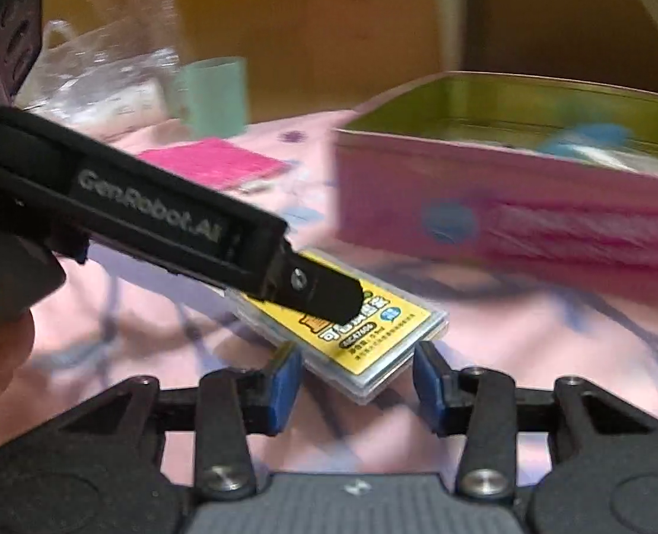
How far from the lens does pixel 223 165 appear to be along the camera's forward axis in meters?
0.410

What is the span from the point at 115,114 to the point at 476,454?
64.2 cm

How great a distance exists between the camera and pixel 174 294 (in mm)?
242

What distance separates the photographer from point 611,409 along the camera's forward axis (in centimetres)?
7.2

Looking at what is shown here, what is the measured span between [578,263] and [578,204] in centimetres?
3.3

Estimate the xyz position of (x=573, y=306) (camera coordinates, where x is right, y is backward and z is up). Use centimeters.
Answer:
(11.6, -18.8, -2.0)

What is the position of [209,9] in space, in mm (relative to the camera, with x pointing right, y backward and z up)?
(-177, -540, 366)

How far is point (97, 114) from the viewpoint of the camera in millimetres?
545

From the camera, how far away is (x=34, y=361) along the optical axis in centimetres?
19.7

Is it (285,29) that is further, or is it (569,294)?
(285,29)

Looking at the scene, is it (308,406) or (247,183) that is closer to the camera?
(308,406)

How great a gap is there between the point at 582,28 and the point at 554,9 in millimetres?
42

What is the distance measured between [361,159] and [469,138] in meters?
0.245

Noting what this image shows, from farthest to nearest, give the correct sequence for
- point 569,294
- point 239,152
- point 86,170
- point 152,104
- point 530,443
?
1. point 152,104
2. point 239,152
3. point 569,294
4. point 530,443
5. point 86,170

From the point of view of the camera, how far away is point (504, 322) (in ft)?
0.620

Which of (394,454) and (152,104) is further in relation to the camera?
(152,104)

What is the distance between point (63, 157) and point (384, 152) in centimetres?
18.0

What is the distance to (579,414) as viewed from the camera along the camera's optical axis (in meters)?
0.072

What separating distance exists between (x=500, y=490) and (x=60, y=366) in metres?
0.216

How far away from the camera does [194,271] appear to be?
0.090 meters

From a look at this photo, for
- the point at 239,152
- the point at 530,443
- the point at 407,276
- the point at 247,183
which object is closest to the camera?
the point at 530,443

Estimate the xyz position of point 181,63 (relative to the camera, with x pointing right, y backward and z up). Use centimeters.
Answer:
(-22.7, -59.2, 30.4)

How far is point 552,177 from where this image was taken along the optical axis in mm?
190
